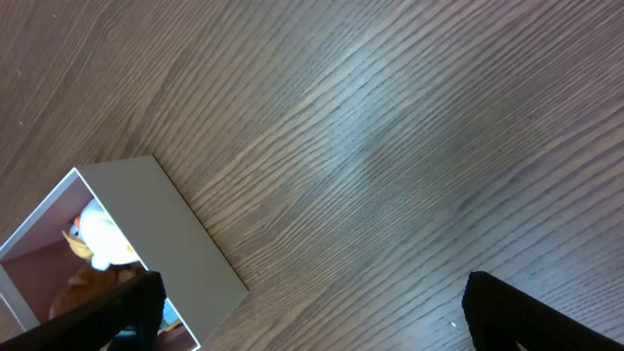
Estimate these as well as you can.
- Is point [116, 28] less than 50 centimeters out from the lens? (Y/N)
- Y
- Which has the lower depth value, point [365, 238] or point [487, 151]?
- Point [487, 151]
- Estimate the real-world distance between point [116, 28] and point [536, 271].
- 47.8 centimeters
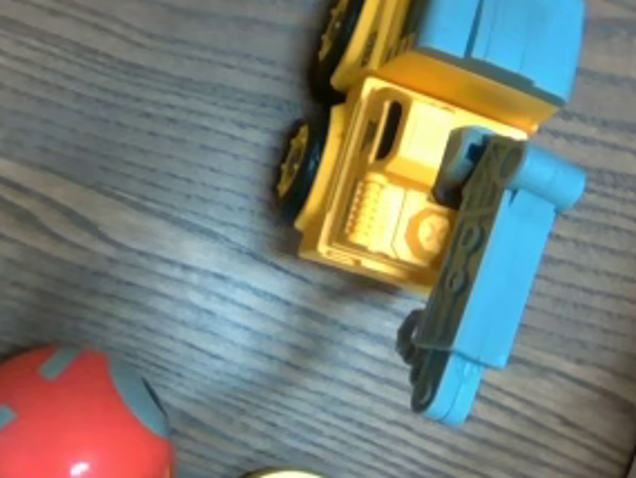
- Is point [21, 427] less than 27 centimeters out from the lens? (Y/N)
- Y
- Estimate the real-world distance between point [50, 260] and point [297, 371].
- 8.3 centimeters
